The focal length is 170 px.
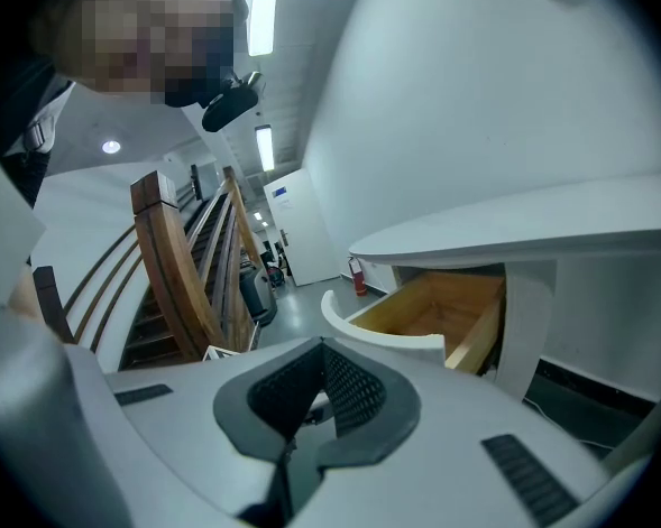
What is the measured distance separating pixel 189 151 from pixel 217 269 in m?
5.875

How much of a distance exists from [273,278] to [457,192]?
3.645m

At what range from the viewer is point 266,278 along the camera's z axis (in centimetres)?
225.6

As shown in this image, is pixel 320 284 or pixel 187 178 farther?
pixel 187 178

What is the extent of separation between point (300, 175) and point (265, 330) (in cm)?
245.2

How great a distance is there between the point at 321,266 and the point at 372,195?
6.314ft

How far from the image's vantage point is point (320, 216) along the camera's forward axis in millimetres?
2789

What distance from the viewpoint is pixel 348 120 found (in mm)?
1110

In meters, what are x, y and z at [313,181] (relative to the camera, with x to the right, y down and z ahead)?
(-0.269, -1.333, 2.540)

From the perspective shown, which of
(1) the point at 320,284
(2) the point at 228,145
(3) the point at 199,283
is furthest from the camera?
(1) the point at 320,284

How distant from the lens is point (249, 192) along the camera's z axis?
139.61 inches

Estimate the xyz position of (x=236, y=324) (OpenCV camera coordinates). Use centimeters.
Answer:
(-75.7, 49.4, 122.9)

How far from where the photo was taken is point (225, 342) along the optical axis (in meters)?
0.695

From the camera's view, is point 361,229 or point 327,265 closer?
point 361,229

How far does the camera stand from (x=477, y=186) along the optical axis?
20.62 inches

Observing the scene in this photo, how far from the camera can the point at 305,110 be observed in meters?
1.704

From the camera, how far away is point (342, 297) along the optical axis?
2.154 meters

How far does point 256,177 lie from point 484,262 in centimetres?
404.9

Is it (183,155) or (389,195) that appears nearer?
(389,195)

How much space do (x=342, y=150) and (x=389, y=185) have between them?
698mm

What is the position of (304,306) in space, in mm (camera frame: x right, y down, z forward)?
(-343, 571, 2218)

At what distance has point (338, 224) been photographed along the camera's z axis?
2.239 metres

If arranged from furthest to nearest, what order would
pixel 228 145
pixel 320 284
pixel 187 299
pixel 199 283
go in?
pixel 320 284 → pixel 228 145 → pixel 199 283 → pixel 187 299
